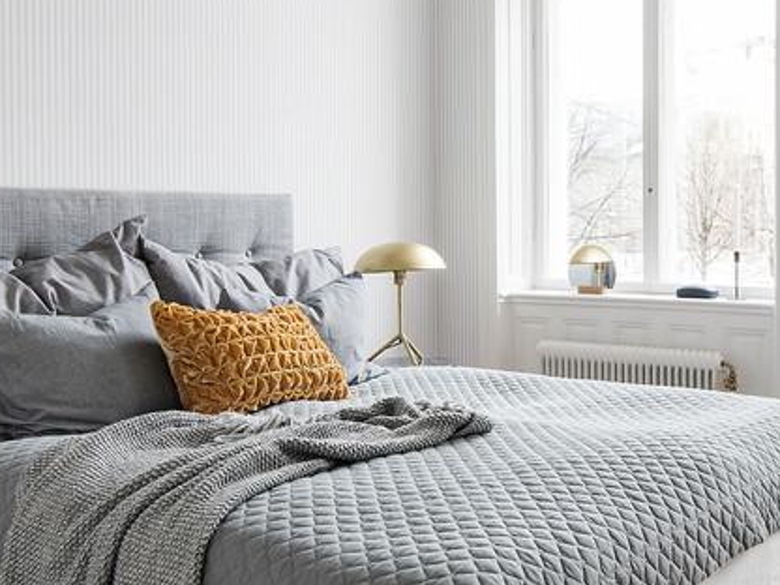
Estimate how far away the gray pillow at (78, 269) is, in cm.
279.7
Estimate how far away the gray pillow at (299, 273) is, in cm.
330.7
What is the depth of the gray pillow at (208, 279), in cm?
294.3
